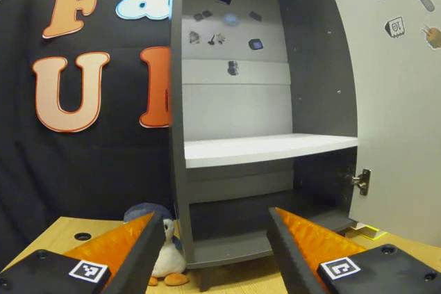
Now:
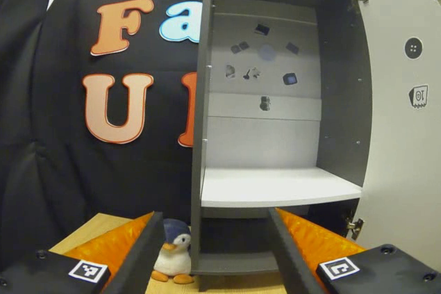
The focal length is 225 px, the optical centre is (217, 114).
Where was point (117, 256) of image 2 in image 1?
on the gripper
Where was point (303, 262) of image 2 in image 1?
on the gripper
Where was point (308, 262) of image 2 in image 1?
on the gripper
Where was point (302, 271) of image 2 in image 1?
on the gripper
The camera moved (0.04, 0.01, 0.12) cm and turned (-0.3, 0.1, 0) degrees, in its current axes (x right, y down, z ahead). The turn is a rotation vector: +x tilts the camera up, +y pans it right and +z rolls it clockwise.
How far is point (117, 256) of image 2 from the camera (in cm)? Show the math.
Match in image 1: it moves with the camera, so can't triangulate
Estimated depth ≈ 7.8 cm
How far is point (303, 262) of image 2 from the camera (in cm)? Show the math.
Match in image 1: it moves with the camera, so can't triangulate
Estimated depth ≈ 7.4 cm
